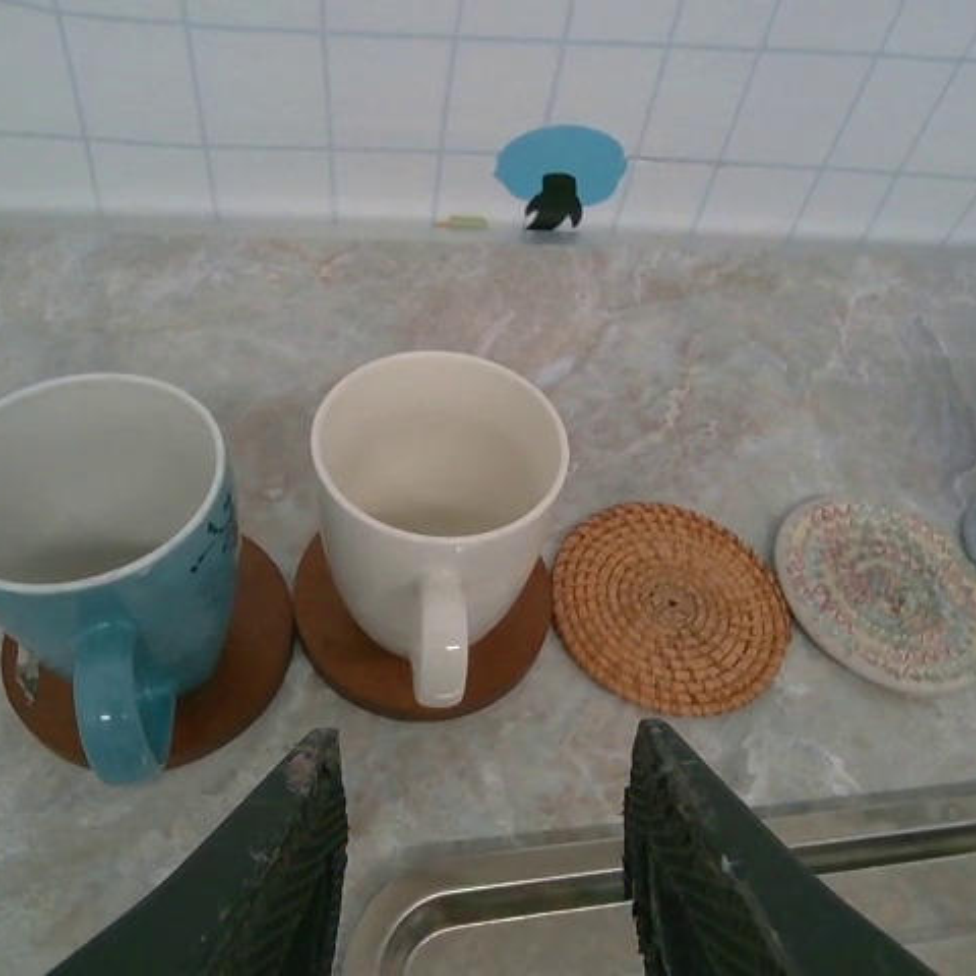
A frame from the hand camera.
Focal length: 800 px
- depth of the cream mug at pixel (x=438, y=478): 310 mm
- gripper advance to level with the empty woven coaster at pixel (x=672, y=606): 221 mm
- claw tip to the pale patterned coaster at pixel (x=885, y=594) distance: 330 mm
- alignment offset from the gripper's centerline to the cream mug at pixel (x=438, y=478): left: 17 mm; down: 65 mm
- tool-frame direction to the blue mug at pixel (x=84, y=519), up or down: down
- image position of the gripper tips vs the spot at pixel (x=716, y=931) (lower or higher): higher
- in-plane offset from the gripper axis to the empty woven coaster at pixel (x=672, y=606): right: 85 mm; down: 135 mm
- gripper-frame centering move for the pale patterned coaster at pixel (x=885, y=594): right: 187 mm; down: 138 mm
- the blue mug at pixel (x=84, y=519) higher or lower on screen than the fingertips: higher
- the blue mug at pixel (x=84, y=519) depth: 280 mm
